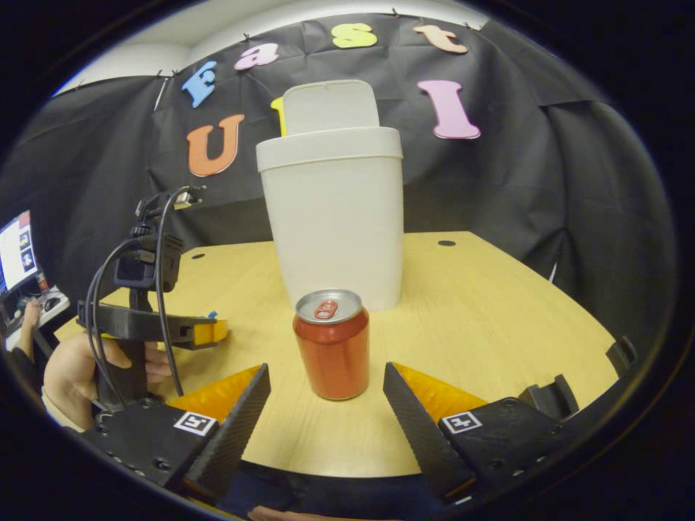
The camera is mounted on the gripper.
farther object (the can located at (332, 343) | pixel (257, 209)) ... pixel (257, 209)
